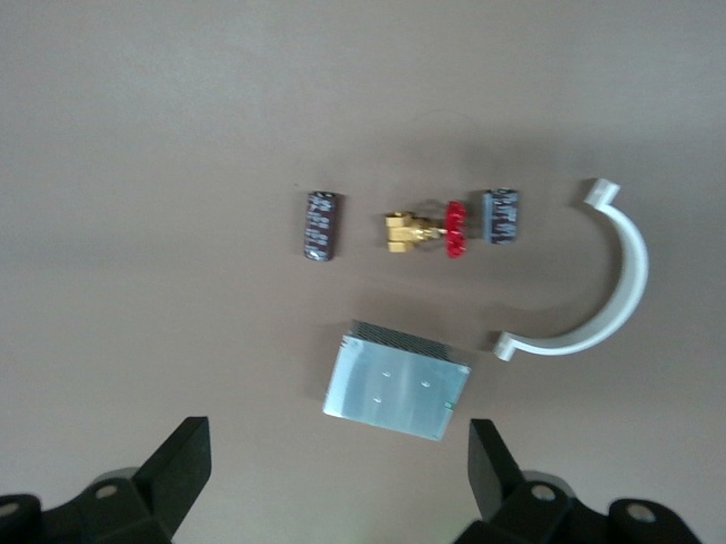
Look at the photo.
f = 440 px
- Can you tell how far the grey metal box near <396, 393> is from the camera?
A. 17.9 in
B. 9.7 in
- A
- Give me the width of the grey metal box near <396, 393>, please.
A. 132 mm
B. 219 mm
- A
